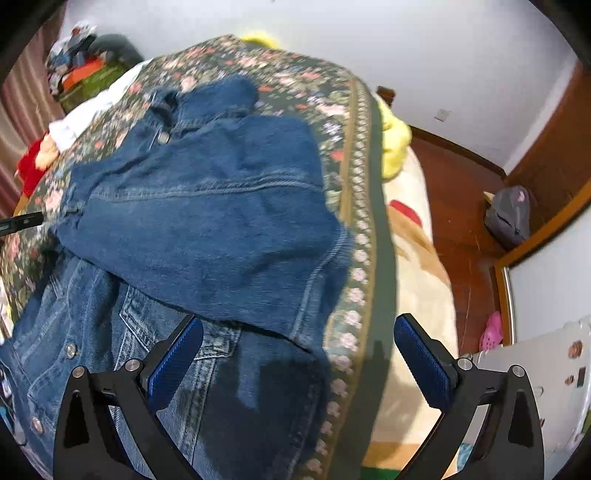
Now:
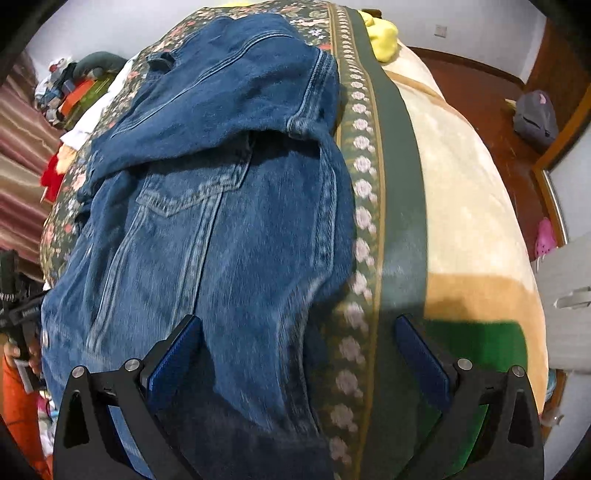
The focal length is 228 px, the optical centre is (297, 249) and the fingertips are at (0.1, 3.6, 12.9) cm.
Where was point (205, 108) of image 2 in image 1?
[206, 268]
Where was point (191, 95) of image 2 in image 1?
[188, 213]
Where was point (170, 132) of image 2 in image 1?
[162, 271]
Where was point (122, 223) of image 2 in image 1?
[109, 347]
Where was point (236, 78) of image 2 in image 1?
[244, 230]
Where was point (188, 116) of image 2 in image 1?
[185, 263]
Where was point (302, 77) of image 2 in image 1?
[313, 260]
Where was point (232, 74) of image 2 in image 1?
[239, 215]
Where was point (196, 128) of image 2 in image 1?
[194, 289]
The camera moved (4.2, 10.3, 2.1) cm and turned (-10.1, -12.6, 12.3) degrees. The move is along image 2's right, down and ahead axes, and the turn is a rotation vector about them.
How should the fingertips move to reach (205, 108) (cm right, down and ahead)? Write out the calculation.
Same point in image 1: (206, 268)
Lens distortion: too large to triangulate
Depth by eye ≈ 14.1 cm
Right of the camera ≈ -7.2 cm
Down from the camera ≈ -10.9 cm
From the fingertips = (right, down, depth) - fingertips = (-7.2, -10.9, 14.1) - (0.1, 3.6, 12.9) = (-7.3, -14.5, 1.2) cm
If I closed now, would that point be between the fingertips? no
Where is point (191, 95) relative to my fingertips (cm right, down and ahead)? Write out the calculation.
Same point in image 1: (188, 213)
Lens distortion: too large to triangulate
Depth by eye ≈ 16.1 cm
Right of the camera ≈ -10.1 cm
Down from the camera ≈ -14.6 cm
From the fingertips = (right, down, depth) - fingertips = (-10.1, -14.6, 16.1) - (0.1, 3.6, 12.9) = (-10.2, -18.2, 3.2) cm
If I closed now, would that point be between the fingertips? no
